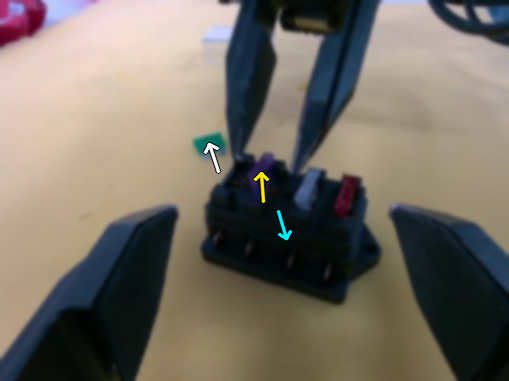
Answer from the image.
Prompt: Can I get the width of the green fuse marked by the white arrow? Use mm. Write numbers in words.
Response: thirteen millimetres

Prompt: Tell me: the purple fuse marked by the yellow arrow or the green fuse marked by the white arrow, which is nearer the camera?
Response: the purple fuse

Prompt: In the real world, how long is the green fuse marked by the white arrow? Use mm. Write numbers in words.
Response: eighteen millimetres

